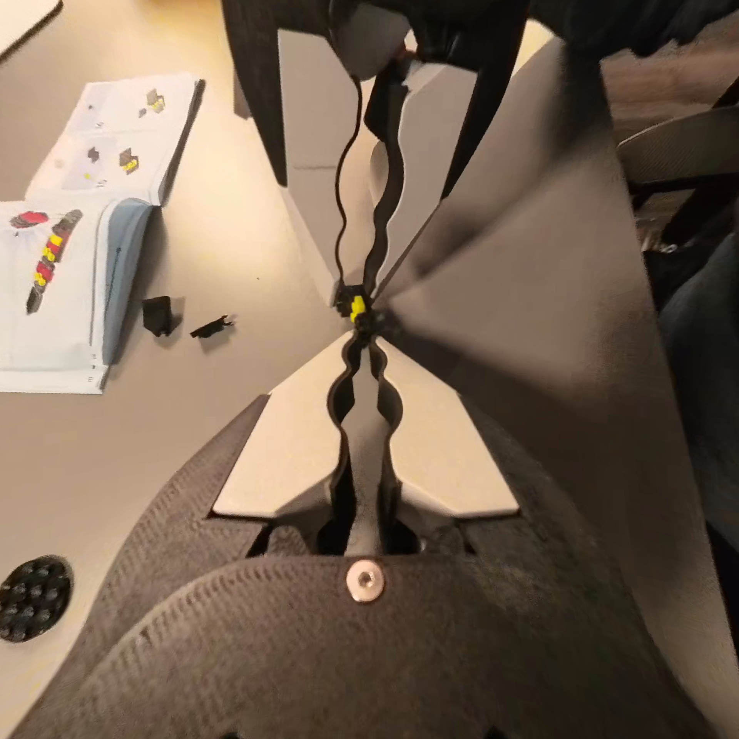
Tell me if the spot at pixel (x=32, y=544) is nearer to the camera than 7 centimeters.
No
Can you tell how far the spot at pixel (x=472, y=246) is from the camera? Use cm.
18.6 centimeters
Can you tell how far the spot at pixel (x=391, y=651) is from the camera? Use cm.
4.3 centimeters
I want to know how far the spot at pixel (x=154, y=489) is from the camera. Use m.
0.155 meters
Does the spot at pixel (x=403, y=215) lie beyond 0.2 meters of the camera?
No
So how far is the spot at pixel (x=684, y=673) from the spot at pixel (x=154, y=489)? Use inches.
9.4 inches
